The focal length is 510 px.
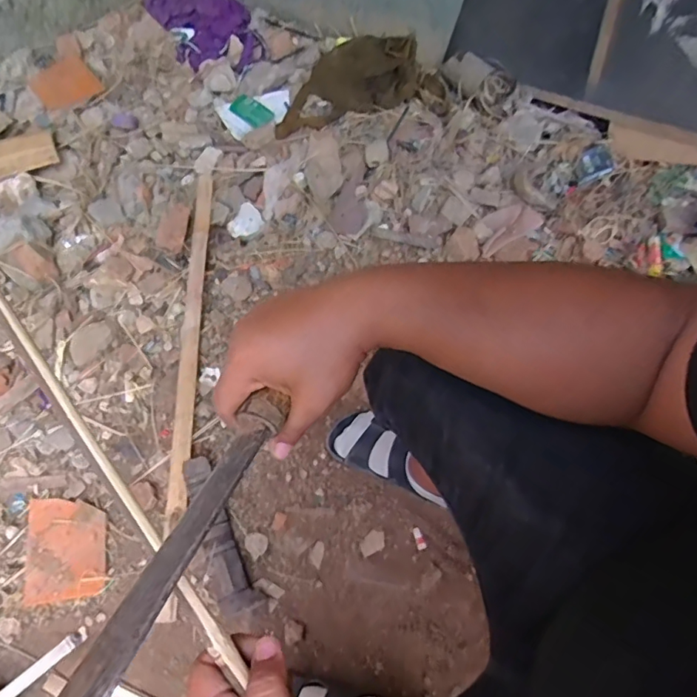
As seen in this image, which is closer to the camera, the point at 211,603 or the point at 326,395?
the point at 326,395

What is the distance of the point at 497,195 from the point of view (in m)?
0.984

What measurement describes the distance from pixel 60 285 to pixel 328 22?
0.856 metres

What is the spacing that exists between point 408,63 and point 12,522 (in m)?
1.168

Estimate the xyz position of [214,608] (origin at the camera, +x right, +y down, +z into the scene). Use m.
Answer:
(-0.193, 0.373, 0.727)

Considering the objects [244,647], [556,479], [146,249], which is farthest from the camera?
[146,249]

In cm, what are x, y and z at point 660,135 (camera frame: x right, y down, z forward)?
(56.4, -38.6, 91.5)

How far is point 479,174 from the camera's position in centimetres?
100.4

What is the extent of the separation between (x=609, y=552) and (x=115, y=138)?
1150 mm

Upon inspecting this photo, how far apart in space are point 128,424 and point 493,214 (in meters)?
0.767

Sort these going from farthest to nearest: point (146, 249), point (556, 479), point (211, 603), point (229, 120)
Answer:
point (229, 120) → point (146, 249) → point (211, 603) → point (556, 479)

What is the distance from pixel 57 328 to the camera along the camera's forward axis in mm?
909

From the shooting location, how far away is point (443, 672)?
0.695 m

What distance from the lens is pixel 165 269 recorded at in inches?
38.00

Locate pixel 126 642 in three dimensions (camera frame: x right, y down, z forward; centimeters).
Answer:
(-11.3, 15.0, 25.8)

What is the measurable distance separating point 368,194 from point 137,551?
0.750 m

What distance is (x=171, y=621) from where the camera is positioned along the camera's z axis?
730 millimetres

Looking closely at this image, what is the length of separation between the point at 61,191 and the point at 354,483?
0.848 meters

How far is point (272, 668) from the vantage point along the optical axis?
0.286m

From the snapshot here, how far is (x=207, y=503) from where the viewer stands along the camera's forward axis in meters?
0.312

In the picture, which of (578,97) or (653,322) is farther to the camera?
(578,97)

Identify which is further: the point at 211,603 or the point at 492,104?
the point at 492,104

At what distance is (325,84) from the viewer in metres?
1.115
